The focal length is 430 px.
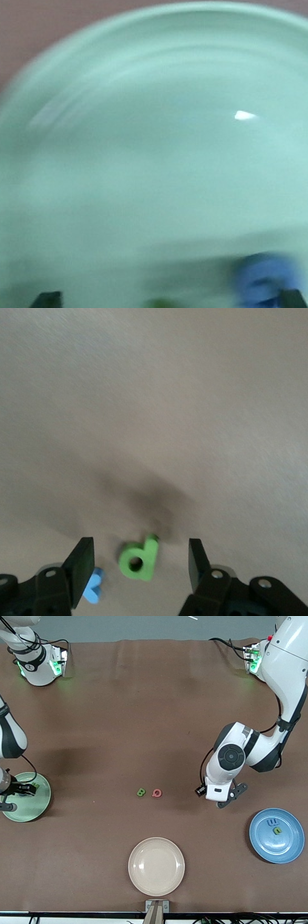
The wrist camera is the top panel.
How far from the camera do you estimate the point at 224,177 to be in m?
0.180

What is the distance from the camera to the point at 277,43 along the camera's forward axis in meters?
0.158

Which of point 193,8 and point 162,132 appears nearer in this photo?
point 193,8

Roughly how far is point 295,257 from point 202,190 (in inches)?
2.02

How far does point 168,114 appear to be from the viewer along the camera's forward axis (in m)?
0.177

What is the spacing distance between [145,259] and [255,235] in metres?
0.049

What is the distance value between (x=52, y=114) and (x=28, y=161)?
22 millimetres

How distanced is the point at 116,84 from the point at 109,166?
35mm

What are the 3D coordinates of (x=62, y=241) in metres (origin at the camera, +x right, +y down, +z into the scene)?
(-0.039, 0.038, 0.191)

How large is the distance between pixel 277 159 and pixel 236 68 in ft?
0.137

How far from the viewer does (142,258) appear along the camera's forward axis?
0.625ft

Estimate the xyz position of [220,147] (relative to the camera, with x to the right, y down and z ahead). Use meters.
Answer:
(0.028, -0.003, 0.178)

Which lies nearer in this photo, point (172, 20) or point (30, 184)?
point (172, 20)

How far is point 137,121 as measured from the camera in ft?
0.586

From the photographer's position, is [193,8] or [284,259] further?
[284,259]

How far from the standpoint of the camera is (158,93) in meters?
0.175

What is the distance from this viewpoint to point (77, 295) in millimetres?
195

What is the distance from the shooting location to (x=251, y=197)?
0.593ft

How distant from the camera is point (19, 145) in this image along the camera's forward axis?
177mm

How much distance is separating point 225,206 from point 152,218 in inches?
1.26

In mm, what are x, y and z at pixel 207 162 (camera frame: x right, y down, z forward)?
(23, 3, 179)
